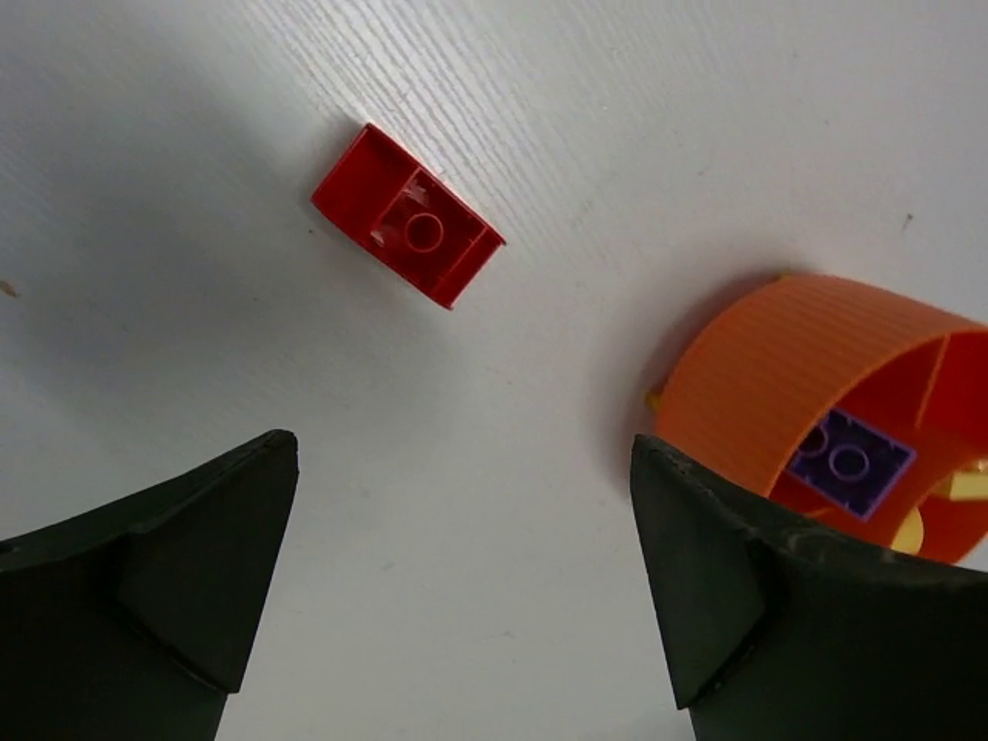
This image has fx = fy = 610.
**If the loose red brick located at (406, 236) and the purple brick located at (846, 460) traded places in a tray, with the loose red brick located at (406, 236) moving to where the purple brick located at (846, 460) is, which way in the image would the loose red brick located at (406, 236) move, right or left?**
Right.

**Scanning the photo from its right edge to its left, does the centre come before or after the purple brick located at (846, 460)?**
After.

